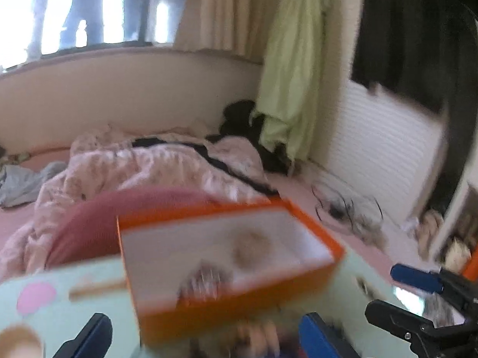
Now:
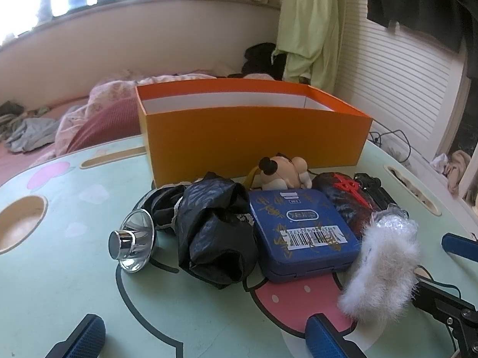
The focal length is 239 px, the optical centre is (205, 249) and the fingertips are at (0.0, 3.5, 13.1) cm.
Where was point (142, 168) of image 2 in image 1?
[127, 309]
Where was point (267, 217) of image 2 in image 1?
out of view
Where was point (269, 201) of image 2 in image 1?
out of view
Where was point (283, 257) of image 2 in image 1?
out of view
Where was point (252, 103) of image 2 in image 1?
[231, 228]
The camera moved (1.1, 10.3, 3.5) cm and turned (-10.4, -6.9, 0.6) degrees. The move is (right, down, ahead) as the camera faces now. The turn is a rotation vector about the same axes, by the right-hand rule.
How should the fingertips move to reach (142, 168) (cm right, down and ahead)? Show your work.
In image 1: (127, 309)
Lens distortion: too large to triangulate
Estimated depth ~ 21.5 cm
Right of the camera ~ -6.0 cm
Down from the camera ~ -7.7 cm
From the fingertips = (right, down, depth) - fingertips = (-6.0, -7.7, 21.5) - (0.0, 3.5, 13.1) = (-6.0, -11.2, 8.4) cm
Would closing now pinch that exact spot? no
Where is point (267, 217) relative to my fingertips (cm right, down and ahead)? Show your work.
In image 1: out of view, so can't triangulate
Estimated depth ~ 13.7 cm
Right of the camera ~ 3.7 cm
Down from the camera ~ -1.9 cm
From the fingertips = (right, down, depth) - fingertips = (3.7, -1.9, 13.7) - (0.0, 3.5, 13.1) = (3.7, -5.4, 0.6) cm
Would closing now pinch that exact spot? no
